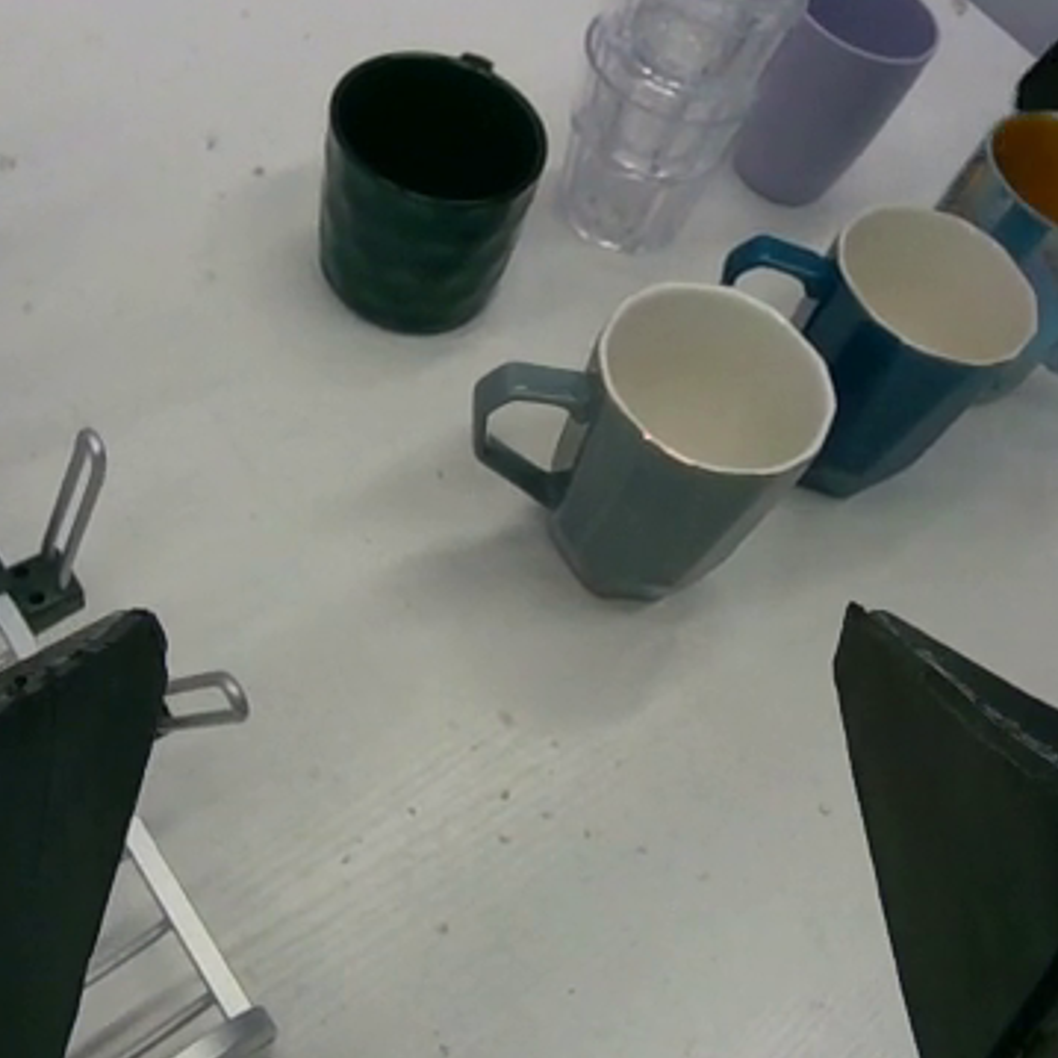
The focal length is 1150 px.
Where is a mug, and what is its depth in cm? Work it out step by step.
Position in the image: (699, 405)
Edges: (548, 514), (781, 320)
Size in pixels = √((781 − 548)² + (514 − 320)²) = 303 px
Actual size ≈ 11.0 cm
Depth = focal length × actual size ÷ size in pixels = 1150 × 11.0 ÷ 303 = 41.7 cm
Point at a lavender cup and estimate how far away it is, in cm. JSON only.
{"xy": [864, 42], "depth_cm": 58.5}
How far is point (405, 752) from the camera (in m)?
0.403
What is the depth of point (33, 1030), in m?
0.112
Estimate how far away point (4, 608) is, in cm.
32.1
